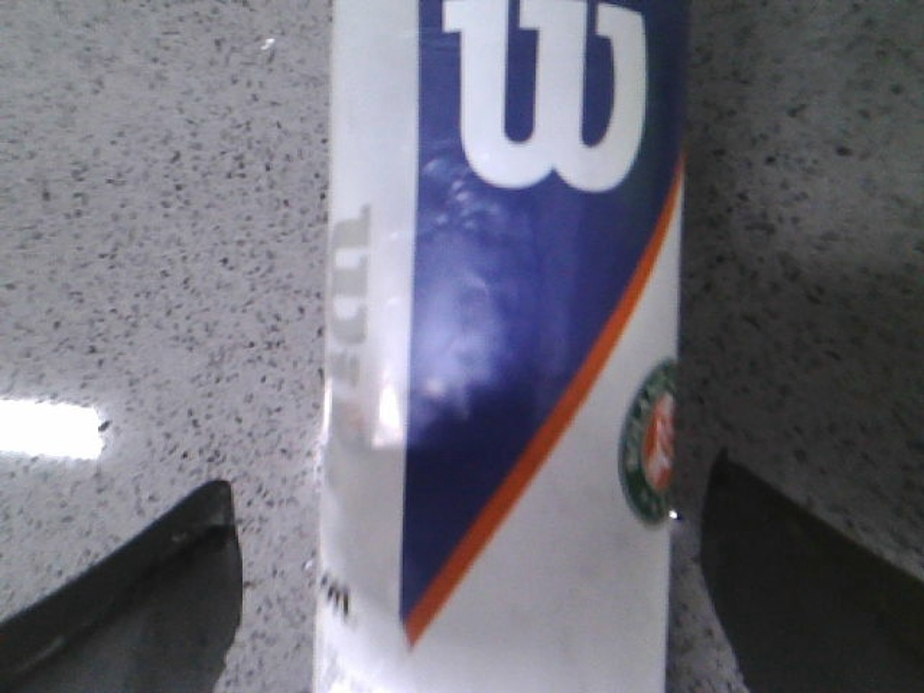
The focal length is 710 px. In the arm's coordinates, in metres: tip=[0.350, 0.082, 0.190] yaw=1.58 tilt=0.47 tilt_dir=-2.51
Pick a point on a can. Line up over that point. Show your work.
Can: at (506, 347)
Where the gripper would land: (480, 520)
Error right in the picture ≈ 0.005 m
Error up in the picture ≈ 0.029 m
Picture right, in the arm's axes = (cos(yaw), sin(yaw)) = (cos(1.58), sin(1.58)) = (-0.009, 1.000)
Picture up, in the arm's axes = (-sin(yaw), cos(yaw)) = (-1.000, -0.009)
Move = error right · picture right + error up · picture up = 0.005 · (-0.009, 1.000) + 0.029 · (-1.000, -0.009) = (-0.029, 0.005) m
Goal = tip + move = (0.350, 0.082) + (-0.029, 0.005) = (0.321, 0.087) m
Distance to move = √((-0.029)² + 0.005²) = 0.029 m
Already lined up (within 0.02 m)? 0.029 ≥ 0.02, so no
